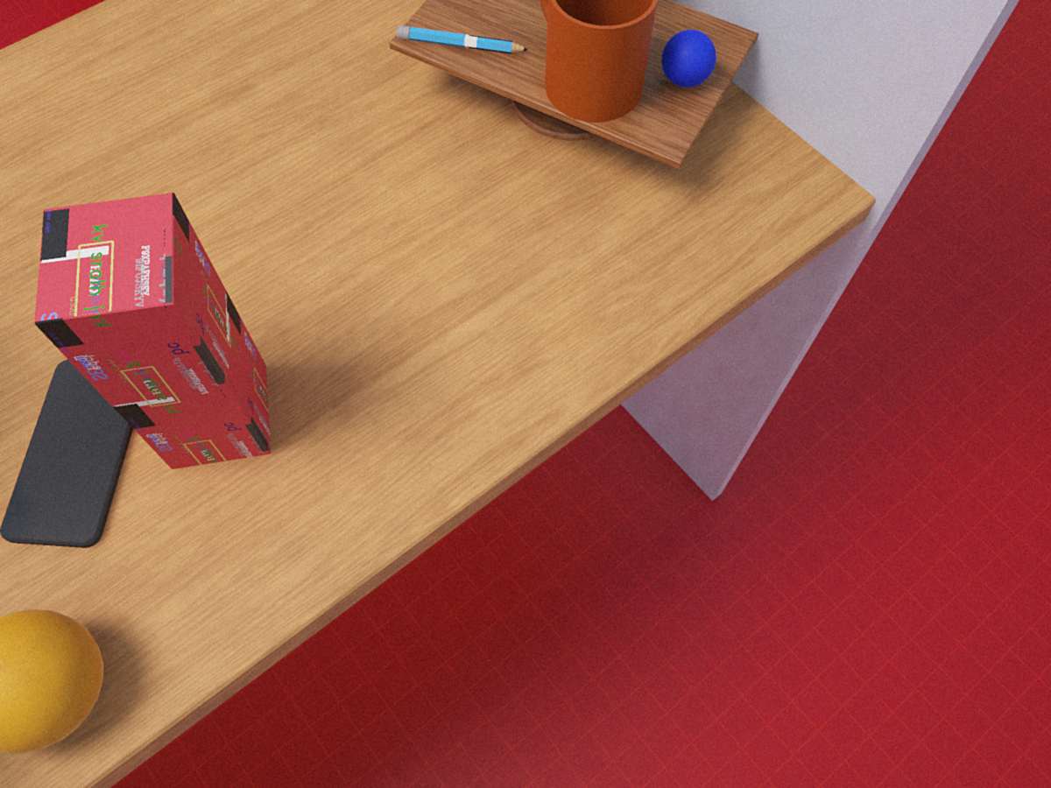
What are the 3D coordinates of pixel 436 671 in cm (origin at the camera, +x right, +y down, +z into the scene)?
(-12.9, 40.3, 128.1)

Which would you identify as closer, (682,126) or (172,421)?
(172,421)

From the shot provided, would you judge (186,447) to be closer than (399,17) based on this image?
Yes

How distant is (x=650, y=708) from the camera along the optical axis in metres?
1.261

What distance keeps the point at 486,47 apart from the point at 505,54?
17 millimetres

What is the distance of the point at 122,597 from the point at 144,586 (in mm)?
16

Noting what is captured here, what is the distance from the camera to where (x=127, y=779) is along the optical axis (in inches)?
47.76

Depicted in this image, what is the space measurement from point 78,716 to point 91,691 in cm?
1.5

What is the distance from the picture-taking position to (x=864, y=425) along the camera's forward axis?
146.4 centimetres

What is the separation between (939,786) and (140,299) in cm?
123.6

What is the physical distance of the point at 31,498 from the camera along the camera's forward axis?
2.011 feet

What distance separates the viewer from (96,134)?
2.531ft

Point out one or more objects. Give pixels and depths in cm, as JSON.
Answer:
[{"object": "phone", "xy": [68, 467], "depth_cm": 62.4}, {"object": "box", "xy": [153, 327], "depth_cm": 47.3}]

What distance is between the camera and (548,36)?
26.02 inches

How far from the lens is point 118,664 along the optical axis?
1.876 feet

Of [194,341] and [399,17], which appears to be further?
[399,17]

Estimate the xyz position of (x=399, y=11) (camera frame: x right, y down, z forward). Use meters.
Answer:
(-0.120, -0.366, 0.843)

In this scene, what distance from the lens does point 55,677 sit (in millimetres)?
505
